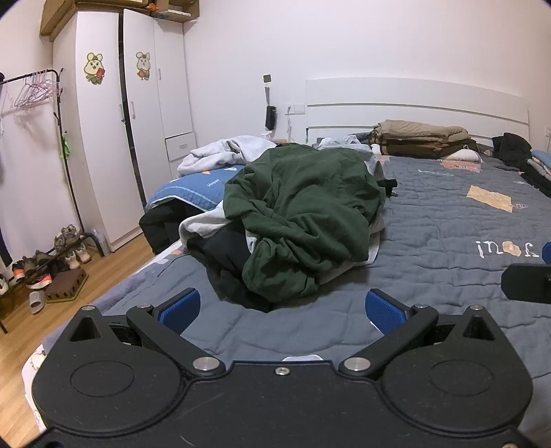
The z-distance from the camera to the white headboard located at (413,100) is 1405 mm.
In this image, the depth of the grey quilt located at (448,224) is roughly 561 mm.
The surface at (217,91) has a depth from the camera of 1967 mm.
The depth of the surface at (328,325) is 334 mm.
